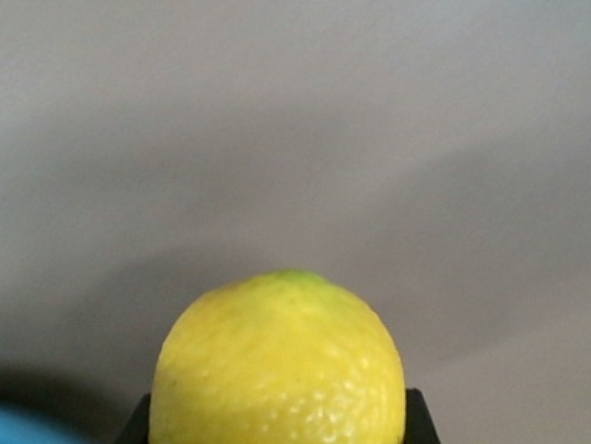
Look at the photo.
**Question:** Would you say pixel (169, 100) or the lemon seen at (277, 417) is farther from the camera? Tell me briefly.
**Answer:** The farther one is pixel (169, 100).

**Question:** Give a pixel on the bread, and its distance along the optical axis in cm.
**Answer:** I can't find the bread in this picture.

